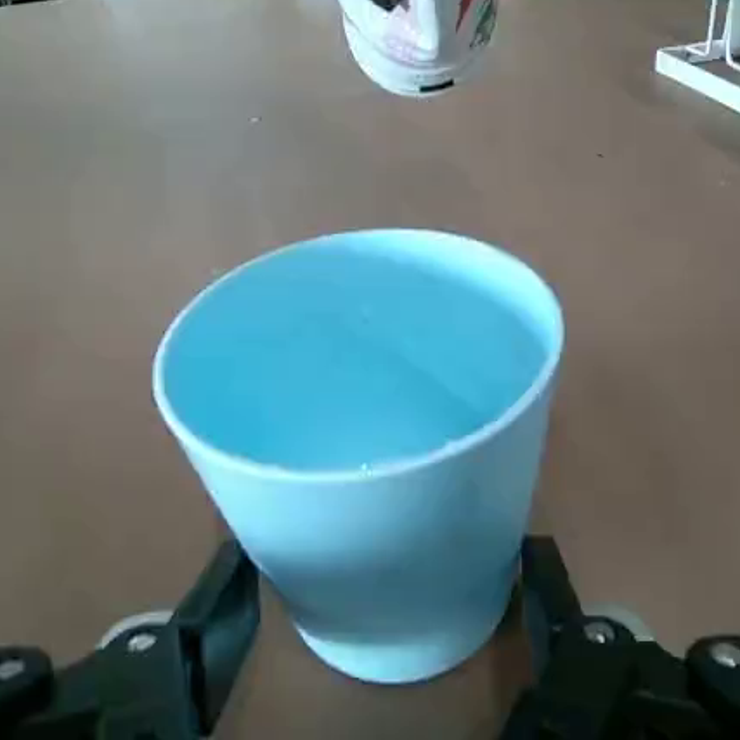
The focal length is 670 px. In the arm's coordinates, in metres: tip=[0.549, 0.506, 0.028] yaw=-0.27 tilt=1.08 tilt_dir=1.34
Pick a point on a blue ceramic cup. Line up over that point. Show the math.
Blue ceramic cup: at (352, 389)
Going straight down, the gripper lands at: (403, 619)
Error right in the image ≈ -0.010 m
Error up in the image ≈ 0.036 m
Image right, in the arm's axes = (cos(yaw), sin(yaw)) = (cos(-0.27), sin(-0.27)) = (0.964, -0.267)
Image up, in the arm's axes = (-sin(yaw), cos(yaw)) = (0.267, 0.964)
Move = error right · image right + error up · image up = -0.010 · (0.964, -0.267) + 0.036 · (0.267, 0.964) = (0.000, 0.037) m
New position = tip + move = (0.549, 0.506) + (0.000, 0.037) = (0.549, 0.543) m
Length of the move = √(0.000² + 0.037²) = 0.037 m
Lined up to begin with (within 0.02 m)? 0.037 ≥ 0.02, so no
